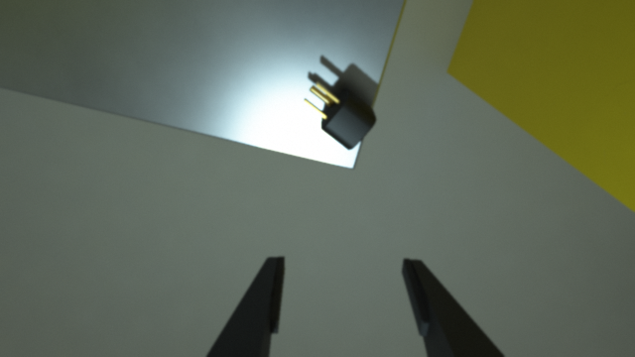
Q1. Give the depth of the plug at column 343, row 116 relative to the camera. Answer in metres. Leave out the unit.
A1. 0.25

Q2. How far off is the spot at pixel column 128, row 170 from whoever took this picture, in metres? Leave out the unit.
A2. 1.17

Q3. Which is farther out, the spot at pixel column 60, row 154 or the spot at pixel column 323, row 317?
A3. spot at pixel column 323, row 317

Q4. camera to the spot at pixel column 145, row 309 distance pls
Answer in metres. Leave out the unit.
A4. 1.39

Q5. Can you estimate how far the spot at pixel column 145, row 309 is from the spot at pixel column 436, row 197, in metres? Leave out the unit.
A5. 1.02

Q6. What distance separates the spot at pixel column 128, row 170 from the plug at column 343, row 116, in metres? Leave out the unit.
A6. 1.07

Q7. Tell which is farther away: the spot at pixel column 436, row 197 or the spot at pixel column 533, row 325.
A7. spot at pixel column 533, row 325

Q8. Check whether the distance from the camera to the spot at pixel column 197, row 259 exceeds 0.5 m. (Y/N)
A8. Y.

